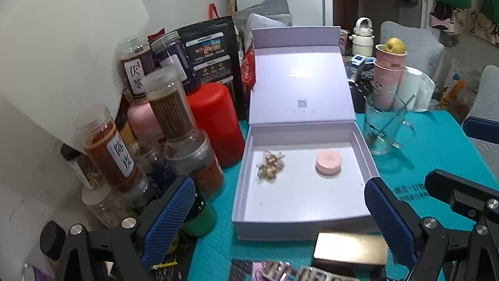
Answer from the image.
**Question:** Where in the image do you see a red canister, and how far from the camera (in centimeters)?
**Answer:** (x=216, y=120), 37 cm

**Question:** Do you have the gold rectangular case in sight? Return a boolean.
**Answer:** true

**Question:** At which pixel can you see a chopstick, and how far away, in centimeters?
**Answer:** no chopstick in view

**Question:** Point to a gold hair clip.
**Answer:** (x=270, y=164)

